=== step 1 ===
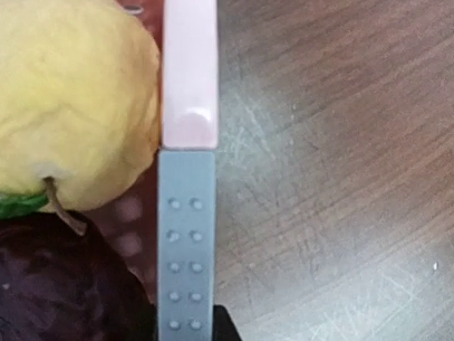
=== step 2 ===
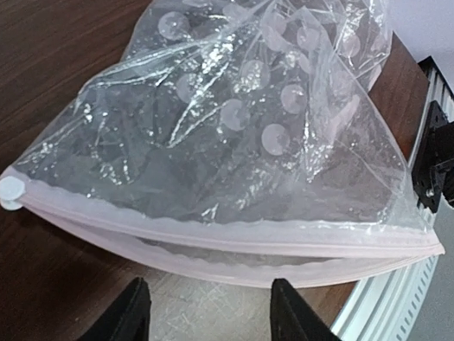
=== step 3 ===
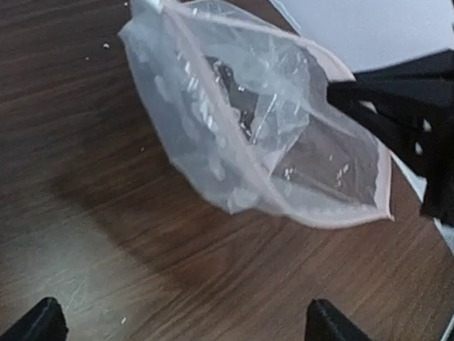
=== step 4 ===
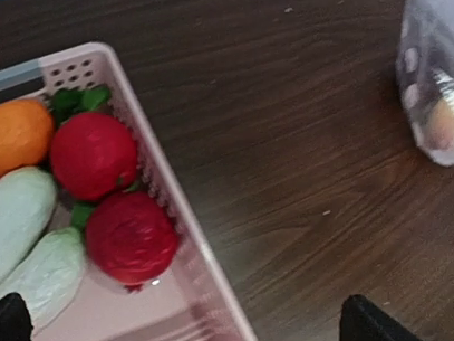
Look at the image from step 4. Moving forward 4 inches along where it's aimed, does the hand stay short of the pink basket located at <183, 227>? yes
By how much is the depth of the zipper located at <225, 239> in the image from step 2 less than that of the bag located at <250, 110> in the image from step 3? 4.0 inches
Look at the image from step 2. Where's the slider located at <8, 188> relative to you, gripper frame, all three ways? left 3.9 inches, up 0.7 inches and forward 1.4 inches
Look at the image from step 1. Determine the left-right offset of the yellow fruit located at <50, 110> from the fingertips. left 1.3 inches
